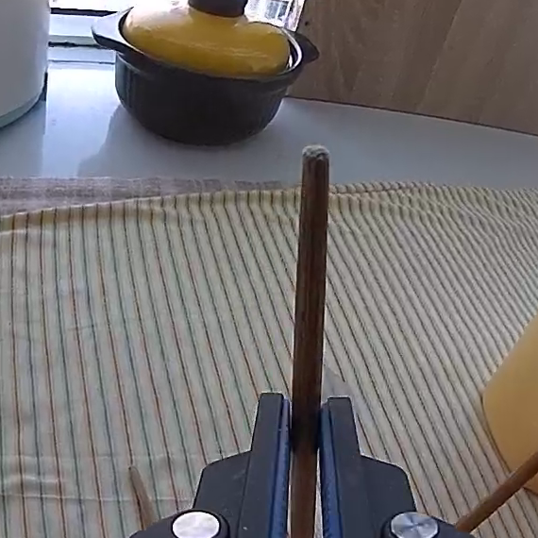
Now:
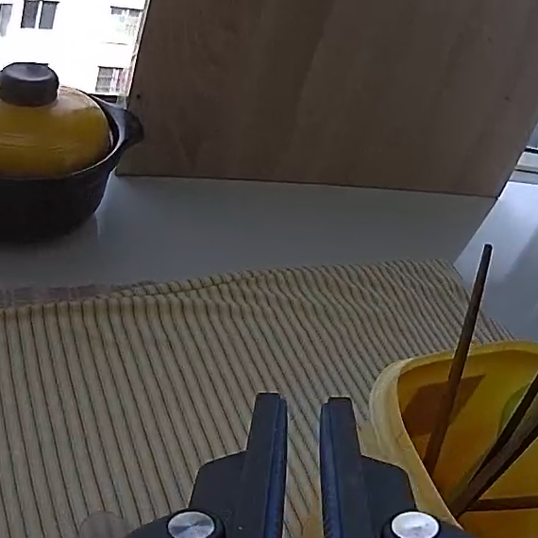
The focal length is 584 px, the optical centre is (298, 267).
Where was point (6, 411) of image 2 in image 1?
[209, 279]
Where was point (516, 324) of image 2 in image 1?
out of view
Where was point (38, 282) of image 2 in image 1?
[223, 176]
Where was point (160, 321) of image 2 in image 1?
[341, 215]
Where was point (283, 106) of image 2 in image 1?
[431, 43]
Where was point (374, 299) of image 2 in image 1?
[517, 217]
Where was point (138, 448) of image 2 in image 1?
[334, 318]
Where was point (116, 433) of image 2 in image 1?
hidden
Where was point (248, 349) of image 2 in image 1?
[419, 245]
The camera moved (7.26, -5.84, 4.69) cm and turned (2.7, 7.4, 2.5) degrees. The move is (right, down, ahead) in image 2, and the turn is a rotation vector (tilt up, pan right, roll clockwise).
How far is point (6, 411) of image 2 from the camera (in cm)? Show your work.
Same point in image 1: (209, 279)
Lens distortion: too large to triangulate
Depth by eye ≈ 31.2 cm
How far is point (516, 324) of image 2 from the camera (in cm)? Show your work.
Same point in image 1: out of view, so can't triangulate
Depth by eye ≈ 58.6 cm
